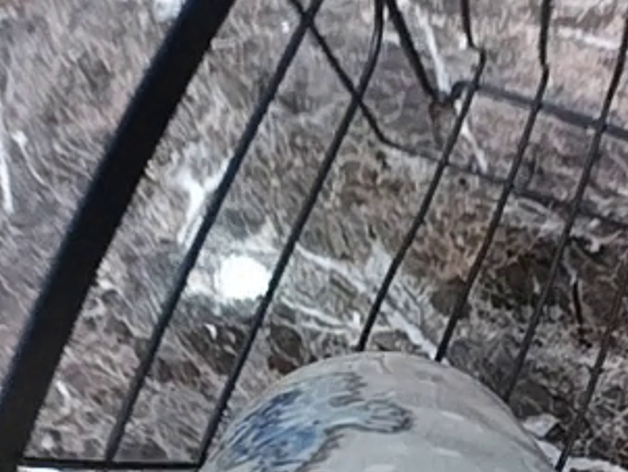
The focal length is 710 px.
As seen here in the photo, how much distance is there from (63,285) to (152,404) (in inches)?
6.50

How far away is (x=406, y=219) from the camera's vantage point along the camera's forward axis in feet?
0.948

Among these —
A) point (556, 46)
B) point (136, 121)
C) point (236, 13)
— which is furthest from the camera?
point (236, 13)

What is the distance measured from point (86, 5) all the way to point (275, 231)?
0.618ft

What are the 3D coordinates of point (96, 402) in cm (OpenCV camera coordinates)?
(-9.9, 7.3, 30.7)

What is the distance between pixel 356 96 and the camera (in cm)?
30.6

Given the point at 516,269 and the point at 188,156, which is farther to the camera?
the point at 188,156

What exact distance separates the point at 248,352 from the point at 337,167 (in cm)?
8.7

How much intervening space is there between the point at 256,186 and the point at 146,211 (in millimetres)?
55

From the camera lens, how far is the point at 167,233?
0.320m

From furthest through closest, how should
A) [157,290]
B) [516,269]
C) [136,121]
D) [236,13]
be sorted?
[236,13] → [157,290] → [516,269] → [136,121]

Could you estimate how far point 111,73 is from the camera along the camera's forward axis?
35.8cm

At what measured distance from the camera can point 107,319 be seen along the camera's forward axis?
1.040 feet

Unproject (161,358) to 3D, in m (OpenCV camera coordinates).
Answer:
(-0.067, 0.053, 0.304)

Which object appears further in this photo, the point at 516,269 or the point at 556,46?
the point at 556,46

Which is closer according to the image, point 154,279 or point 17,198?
point 154,279

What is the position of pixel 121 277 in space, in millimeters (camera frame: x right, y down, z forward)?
(-89, 18, 321)

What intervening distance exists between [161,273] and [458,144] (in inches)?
5.57

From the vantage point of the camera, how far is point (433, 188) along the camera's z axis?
290 mm

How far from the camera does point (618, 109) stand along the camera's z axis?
0.907 ft

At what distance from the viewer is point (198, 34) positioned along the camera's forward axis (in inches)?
6.21

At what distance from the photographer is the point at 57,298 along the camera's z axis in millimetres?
146

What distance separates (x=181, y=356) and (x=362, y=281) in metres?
0.085
